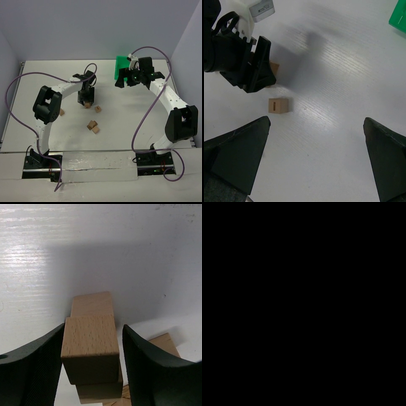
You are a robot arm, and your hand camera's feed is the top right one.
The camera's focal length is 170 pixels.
distance from the slotted cube at x=278, y=105 to the surface at x=321, y=182 is roughly 0.181 metres
Along the camera's viewing axis, the slotted cube at x=278, y=105 is 0.345 metres out.
The distance from the surface at x=275, y=195 to the surface at x=283, y=33 is 0.372 metres.
Between the surface at x=265, y=20 and the surface at x=342, y=35, the nearer to the camera turns out to be the surface at x=342, y=35.
